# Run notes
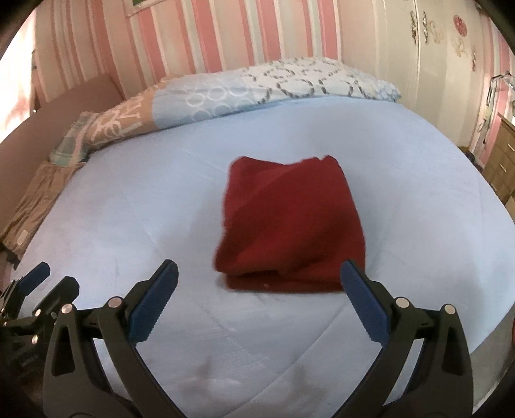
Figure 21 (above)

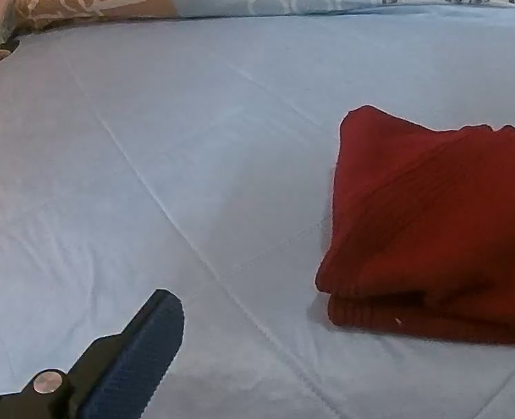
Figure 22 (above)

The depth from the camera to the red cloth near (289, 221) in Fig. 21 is 26.7 centimetres.
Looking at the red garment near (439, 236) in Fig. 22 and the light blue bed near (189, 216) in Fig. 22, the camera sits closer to the red garment.
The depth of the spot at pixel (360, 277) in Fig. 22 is 32.3 centimetres.
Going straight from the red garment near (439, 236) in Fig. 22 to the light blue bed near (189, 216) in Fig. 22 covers 27.3 centimetres.
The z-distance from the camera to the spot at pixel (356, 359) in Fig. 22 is 32.9 centimetres.
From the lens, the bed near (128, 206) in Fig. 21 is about 46.1 centimetres away.
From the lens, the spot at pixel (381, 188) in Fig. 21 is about 37.6 centimetres away.
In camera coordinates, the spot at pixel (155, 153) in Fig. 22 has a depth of 57.3 centimetres.
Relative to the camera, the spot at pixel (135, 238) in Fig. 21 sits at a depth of 37.0 centimetres.
